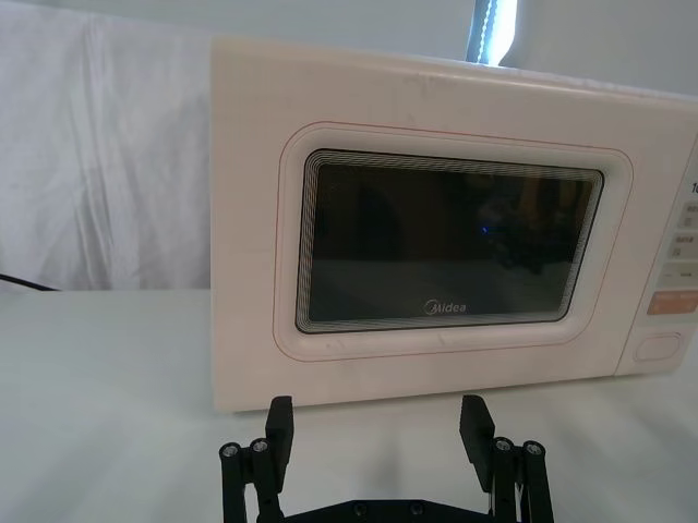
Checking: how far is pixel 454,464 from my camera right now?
Estimated at 29.0 cm.
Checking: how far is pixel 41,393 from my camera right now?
Estimated at 32.0 cm.
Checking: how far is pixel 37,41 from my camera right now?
Estimated at 46.2 cm.
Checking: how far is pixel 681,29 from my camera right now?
Estimated at 89.2 cm.
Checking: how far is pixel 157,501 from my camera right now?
Estimated at 24.3 cm.
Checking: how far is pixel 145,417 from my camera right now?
Estimated at 30.6 cm.
